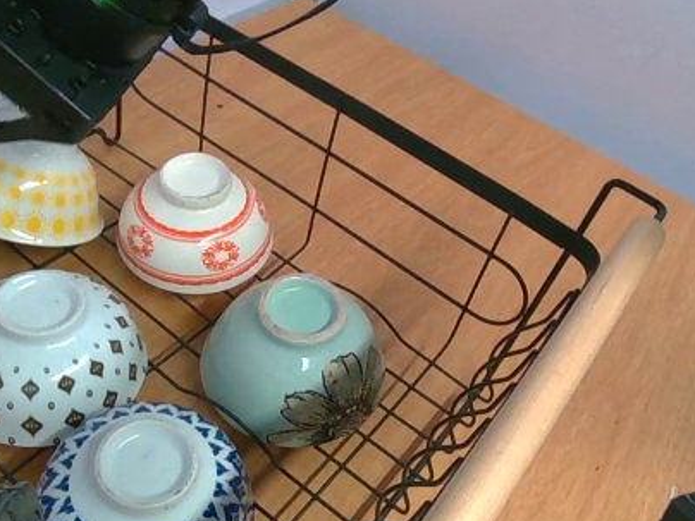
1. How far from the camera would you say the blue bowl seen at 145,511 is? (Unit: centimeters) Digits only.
31.1
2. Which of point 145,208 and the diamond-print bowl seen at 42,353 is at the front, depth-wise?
diamond-print bowl seen at 42,353
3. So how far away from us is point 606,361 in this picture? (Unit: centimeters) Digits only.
53.3
